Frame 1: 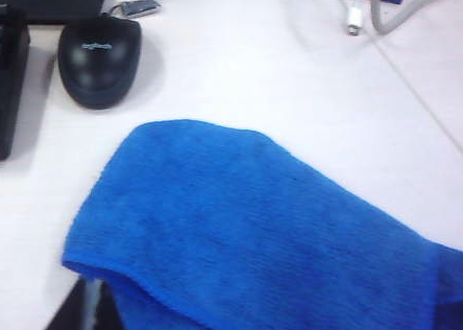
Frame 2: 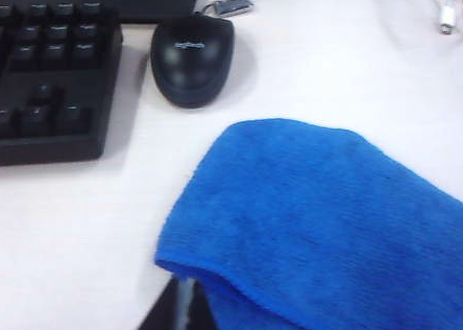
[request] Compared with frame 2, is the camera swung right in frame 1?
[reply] yes
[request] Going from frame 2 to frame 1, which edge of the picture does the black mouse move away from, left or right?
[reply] right
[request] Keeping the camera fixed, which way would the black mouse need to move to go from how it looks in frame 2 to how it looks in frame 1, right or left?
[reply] left
